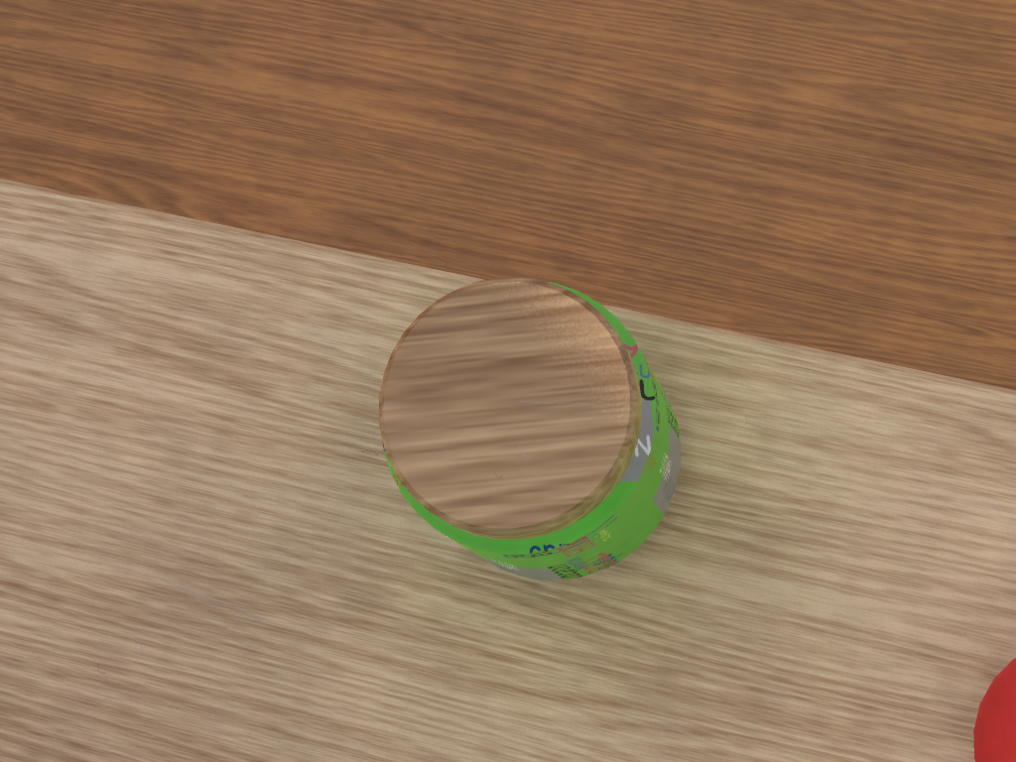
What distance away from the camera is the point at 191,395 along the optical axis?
2.766ft

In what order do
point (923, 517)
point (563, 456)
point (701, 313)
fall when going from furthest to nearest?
point (701, 313), point (923, 517), point (563, 456)

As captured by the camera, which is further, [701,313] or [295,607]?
[701,313]

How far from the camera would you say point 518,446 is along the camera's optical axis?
712 mm

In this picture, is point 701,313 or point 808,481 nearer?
point 808,481

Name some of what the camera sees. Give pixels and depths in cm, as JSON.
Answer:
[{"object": "jar", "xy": [529, 428], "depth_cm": 71.3}]

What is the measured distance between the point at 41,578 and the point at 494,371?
0.216 m

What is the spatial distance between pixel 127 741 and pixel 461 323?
0.212m

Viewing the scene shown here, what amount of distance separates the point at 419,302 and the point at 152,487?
11.6cm

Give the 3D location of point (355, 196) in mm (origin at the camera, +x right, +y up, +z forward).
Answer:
(-101, 123, 1565)

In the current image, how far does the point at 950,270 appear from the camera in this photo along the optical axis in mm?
1488

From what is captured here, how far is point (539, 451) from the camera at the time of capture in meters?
0.711

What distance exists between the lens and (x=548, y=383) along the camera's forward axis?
71.4cm

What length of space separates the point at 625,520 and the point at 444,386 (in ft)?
0.250

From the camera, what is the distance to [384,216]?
155.9 centimetres

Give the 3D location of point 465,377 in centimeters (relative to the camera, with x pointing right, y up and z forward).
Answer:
(-1.3, 0.1, 71.9)

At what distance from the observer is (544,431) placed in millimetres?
712

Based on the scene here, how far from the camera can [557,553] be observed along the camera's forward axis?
2.413 feet
